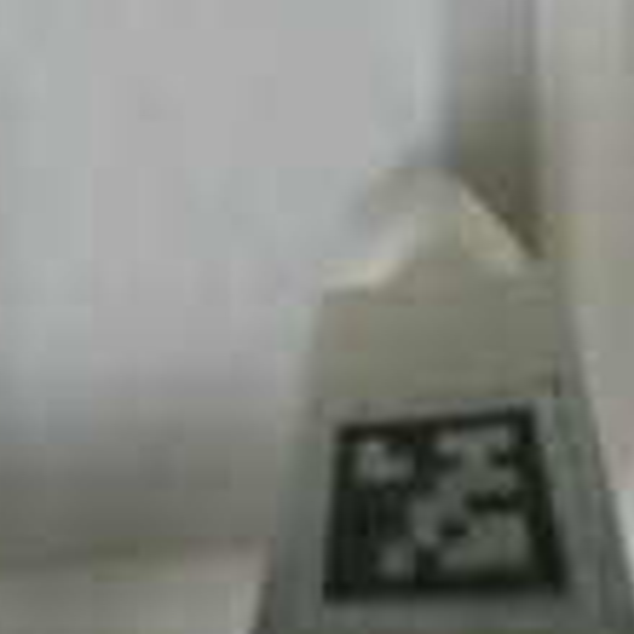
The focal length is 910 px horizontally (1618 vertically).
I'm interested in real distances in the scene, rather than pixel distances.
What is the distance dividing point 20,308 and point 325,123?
53 millimetres

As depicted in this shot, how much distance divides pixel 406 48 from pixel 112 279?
5.3 centimetres

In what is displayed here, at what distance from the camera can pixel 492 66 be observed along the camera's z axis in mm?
150

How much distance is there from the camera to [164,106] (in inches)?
5.92

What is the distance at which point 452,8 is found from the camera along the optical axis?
0.489 feet

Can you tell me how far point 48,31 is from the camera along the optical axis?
0.15m

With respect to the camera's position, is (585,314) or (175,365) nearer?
(585,314)

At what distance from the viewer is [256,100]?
150 millimetres

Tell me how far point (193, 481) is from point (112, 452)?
0.045 feet

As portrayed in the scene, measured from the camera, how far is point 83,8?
0.15 meters

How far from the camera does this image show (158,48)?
14.9cm

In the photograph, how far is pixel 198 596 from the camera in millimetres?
151

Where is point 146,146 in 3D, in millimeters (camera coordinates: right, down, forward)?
(-28, -16, 151)

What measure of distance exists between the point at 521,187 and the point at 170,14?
60 mm

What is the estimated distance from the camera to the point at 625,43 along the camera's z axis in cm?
12.5

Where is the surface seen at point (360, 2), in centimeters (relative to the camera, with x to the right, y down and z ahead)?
(0.7, -2.9, 14.9)

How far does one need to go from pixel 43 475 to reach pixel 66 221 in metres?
0.03

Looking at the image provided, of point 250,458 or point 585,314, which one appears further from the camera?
point 250,458

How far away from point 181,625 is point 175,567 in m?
0.01

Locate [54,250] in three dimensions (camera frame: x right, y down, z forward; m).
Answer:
(-0.043, -0.006, 0.153)
